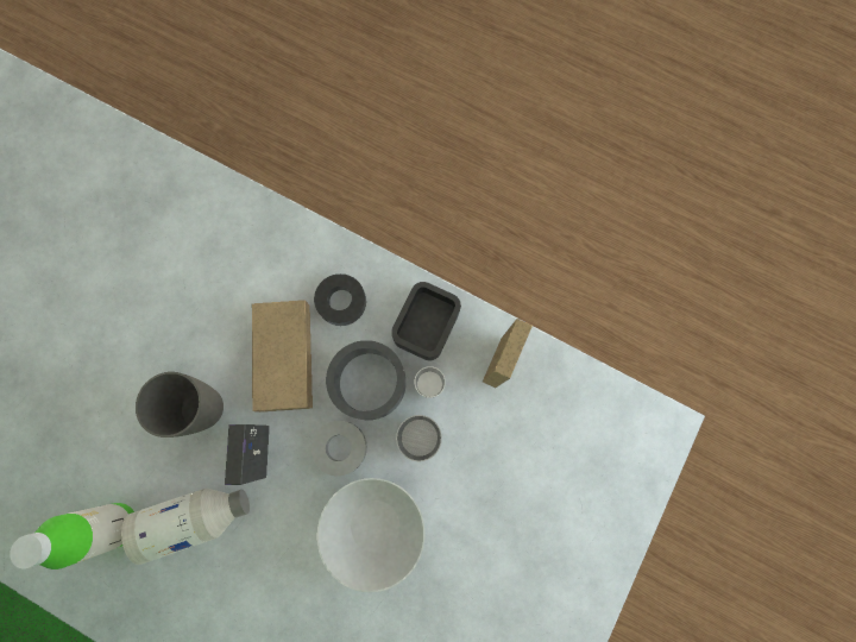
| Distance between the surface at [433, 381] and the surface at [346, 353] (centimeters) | 11.9 |
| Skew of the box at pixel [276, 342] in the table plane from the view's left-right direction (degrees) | 86 |
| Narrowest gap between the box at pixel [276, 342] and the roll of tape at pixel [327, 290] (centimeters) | 0.9 |
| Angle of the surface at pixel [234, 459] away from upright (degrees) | 90 |
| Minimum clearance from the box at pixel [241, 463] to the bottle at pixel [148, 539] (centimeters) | 1.1 |
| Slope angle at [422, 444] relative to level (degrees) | 0 |
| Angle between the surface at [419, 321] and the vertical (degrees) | 90 |
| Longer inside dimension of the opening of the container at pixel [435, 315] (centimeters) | 7.3 |
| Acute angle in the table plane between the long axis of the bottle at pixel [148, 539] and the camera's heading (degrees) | 70 |
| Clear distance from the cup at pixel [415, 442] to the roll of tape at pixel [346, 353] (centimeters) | 2.1 |
